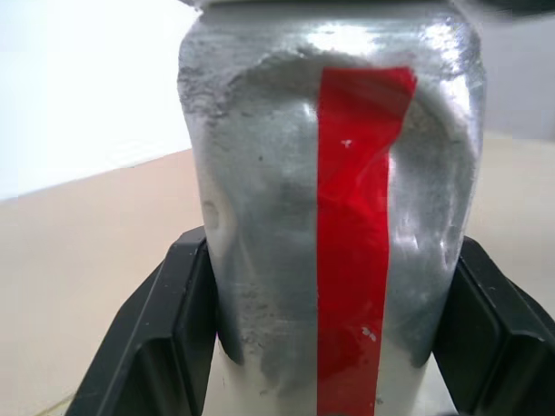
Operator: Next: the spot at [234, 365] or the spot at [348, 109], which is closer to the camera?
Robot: spot at [348, 109]
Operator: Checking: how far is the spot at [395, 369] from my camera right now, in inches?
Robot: 2.8
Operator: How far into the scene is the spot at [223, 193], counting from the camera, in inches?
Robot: 2.4
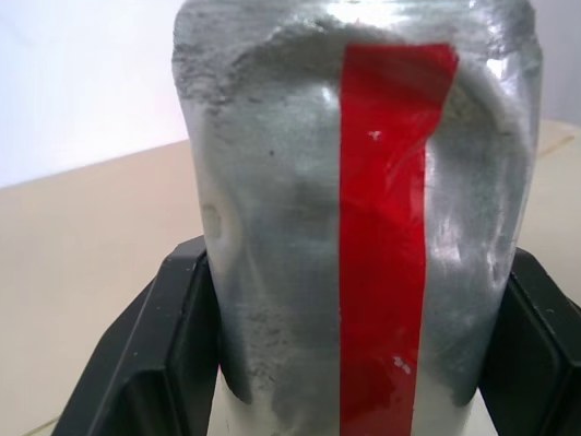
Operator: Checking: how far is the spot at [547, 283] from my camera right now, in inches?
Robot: 2.8
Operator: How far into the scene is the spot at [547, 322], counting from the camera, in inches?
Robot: 2.5
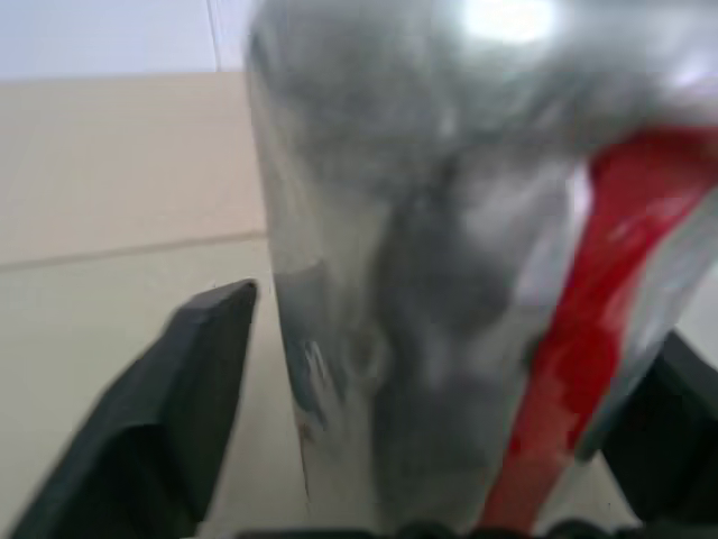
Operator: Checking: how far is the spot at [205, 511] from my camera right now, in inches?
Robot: 2.7
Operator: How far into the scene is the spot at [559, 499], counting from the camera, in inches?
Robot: 3.1
